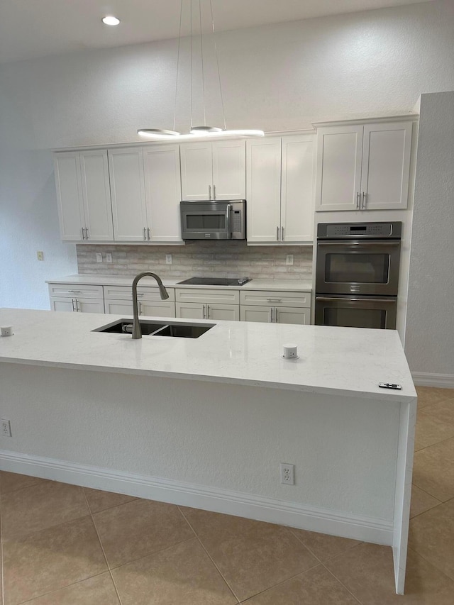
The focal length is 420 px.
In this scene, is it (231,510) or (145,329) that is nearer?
(231,510)

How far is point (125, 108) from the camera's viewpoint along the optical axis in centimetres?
467

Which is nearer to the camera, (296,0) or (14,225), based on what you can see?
(296,0)

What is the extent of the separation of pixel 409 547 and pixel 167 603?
1098 millimetres

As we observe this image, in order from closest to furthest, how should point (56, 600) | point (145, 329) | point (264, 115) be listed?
1. point (56, 600)
2. point (145, 329)
3. point (264, 115)

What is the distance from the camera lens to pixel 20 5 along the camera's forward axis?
3652mm

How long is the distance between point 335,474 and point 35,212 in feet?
15.6

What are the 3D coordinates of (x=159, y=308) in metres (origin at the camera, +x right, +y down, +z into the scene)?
(-0.69, 0.06, 4.32)

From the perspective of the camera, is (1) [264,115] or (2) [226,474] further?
(1) [264,115]

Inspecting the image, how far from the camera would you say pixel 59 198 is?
4668 mm

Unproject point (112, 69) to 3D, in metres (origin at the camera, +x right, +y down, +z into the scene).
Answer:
(-1.26, -2.57, 4.64)

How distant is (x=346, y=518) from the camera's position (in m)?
1.94

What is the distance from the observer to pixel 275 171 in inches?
156

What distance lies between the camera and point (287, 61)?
161 inches

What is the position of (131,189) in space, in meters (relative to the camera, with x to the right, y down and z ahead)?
(-1.00, -1.19, 4.42)

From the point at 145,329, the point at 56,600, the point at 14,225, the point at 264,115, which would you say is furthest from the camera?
the point at 14,225

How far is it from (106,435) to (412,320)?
8.76 feet

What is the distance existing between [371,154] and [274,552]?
3063 mm

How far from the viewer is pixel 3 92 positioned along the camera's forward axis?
505 cm

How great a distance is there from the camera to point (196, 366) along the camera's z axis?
1.82 m

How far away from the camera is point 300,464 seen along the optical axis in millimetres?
1968

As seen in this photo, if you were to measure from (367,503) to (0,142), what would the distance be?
5.56 m

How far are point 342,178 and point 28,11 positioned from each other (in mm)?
3183
